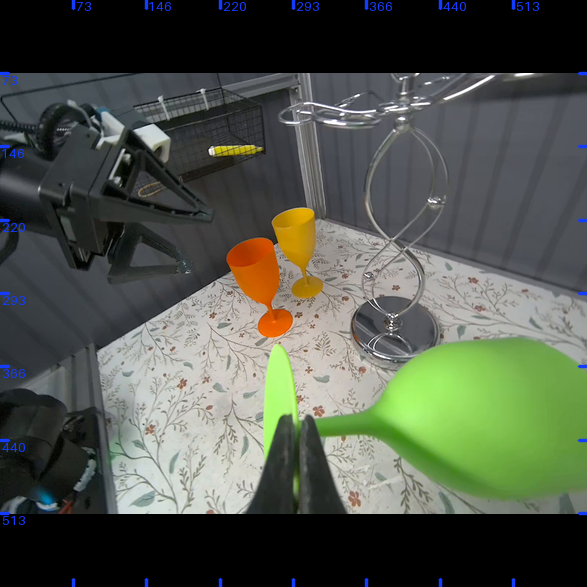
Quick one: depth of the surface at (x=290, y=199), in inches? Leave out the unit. 31.5
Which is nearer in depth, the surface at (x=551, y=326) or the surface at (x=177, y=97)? surface at (x=551, y=326)
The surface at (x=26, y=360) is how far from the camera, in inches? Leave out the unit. 21.1
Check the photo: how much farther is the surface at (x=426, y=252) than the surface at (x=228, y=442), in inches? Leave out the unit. 8.8
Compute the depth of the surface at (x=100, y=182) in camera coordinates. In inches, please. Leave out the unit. 6.1
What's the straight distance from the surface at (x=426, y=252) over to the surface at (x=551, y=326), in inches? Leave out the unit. 10.3
